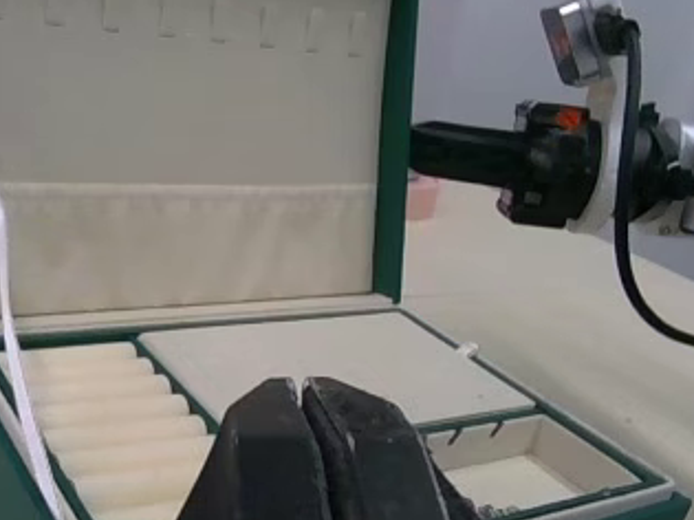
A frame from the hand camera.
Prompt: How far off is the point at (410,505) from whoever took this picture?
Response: Somewhere near 70 mm.

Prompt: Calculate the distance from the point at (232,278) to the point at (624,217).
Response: About 193 mm.

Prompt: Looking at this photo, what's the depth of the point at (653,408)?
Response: Around 555 mm.

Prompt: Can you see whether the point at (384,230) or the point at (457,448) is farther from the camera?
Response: It's the point at (384,230).

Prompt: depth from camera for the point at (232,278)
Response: The depth is 415 mm.

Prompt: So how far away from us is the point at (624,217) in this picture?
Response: Looks like 446 mm.

